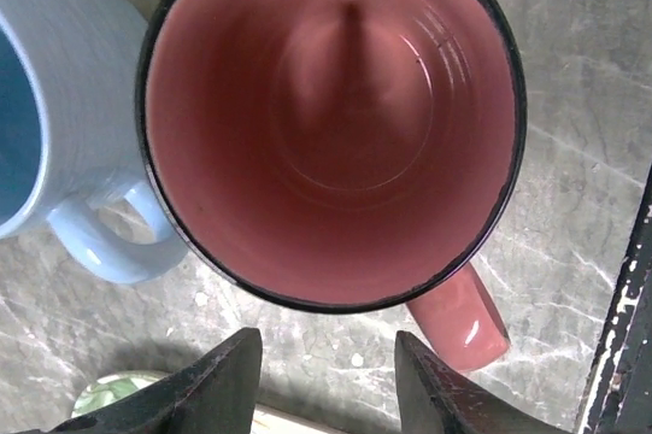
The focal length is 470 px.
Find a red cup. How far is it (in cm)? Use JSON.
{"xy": [332, 135], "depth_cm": 20.7}
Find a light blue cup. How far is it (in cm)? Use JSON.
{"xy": [51, 154], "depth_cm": 14.3}
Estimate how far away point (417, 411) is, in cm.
9.7
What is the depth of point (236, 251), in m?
0.123
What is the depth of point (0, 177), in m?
0.208
